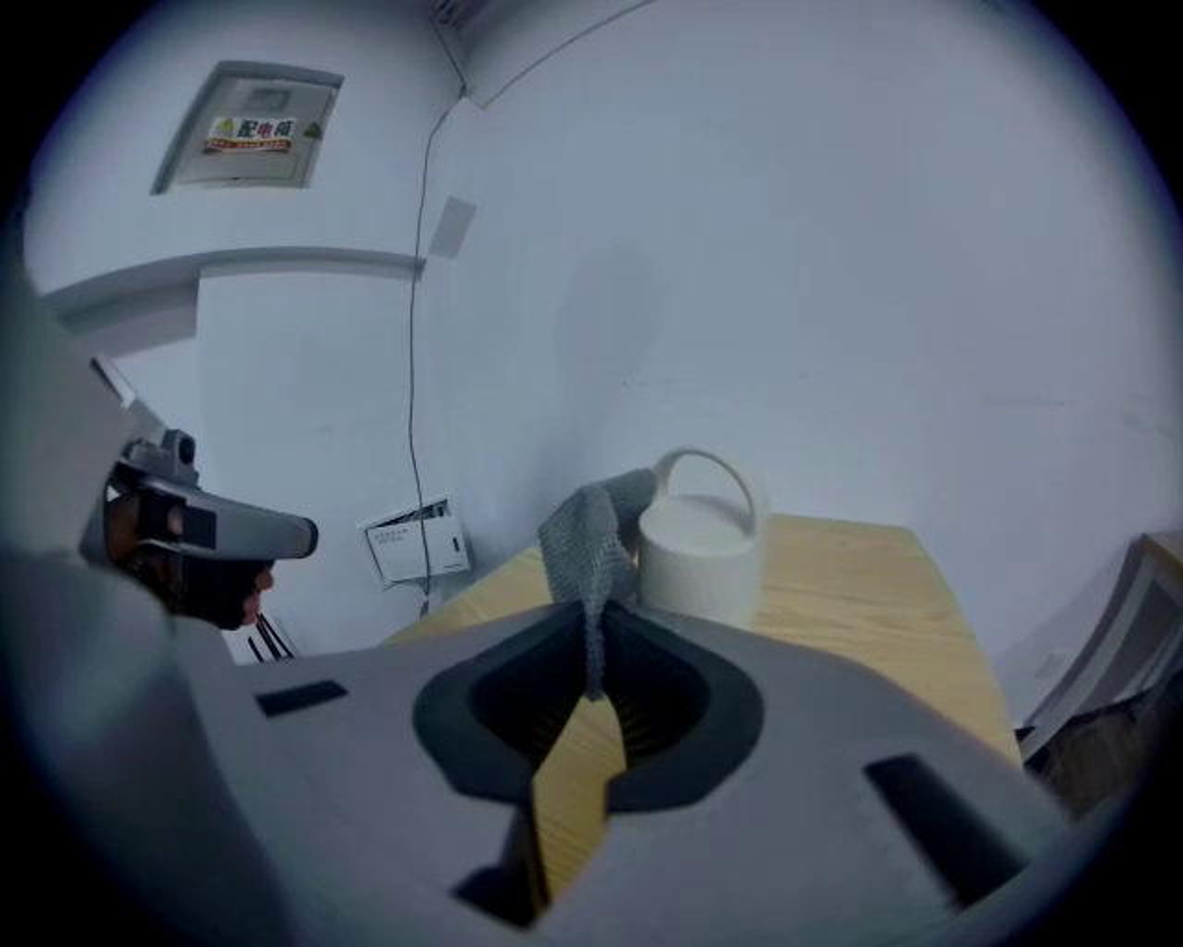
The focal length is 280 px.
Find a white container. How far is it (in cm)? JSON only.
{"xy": [705, 550], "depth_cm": 9.6}
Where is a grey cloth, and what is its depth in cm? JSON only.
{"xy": [586, 535], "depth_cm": 9.4}
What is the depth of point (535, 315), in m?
0.633
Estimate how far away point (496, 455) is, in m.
0.863
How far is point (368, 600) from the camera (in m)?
0.680
